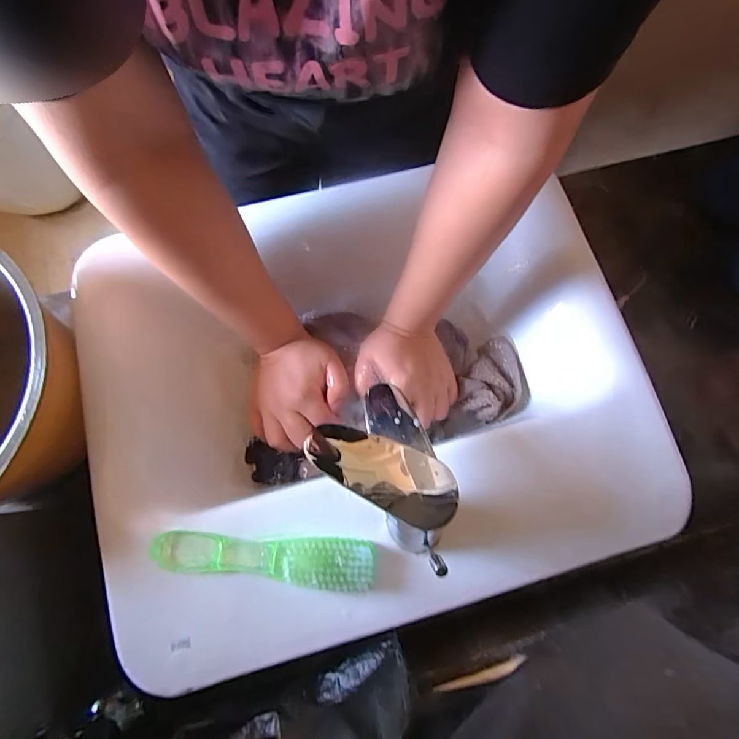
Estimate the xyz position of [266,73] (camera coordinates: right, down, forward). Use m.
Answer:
(-0.061, -0.177, 0.255)

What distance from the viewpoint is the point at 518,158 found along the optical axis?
29.6 cm

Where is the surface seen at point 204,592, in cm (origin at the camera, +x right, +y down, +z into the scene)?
(-14.5, 19.5, 37.4)

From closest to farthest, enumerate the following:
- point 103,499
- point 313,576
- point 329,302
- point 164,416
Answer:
point 313,576 < point 103,499 < point 164,416 < point 329,302

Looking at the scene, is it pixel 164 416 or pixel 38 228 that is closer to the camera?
pixel 164 416

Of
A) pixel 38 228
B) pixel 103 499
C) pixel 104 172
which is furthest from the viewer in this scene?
pixel 38 228

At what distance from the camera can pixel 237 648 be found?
0.362m

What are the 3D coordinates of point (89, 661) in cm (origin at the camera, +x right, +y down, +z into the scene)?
(-26.2, 27.3, 40.0)

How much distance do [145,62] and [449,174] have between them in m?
0.222

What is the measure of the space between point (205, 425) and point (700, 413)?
2.465ft

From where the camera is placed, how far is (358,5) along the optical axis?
0.216 m

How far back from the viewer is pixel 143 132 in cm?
29.2

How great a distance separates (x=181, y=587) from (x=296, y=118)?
0.464 m

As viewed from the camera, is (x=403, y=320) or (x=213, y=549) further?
(x=403, y=320)

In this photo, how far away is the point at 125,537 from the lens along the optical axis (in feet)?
1.259

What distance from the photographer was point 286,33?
23.6 centimetres

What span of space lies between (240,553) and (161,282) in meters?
0.304

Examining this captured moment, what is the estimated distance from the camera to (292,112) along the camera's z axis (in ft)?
1.417

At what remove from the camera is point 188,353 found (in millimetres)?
480

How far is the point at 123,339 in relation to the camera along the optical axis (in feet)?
1.475

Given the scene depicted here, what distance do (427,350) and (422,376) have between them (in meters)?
0.034

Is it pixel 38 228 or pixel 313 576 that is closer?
pixel 313 576

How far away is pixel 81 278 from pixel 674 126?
860 millimetres
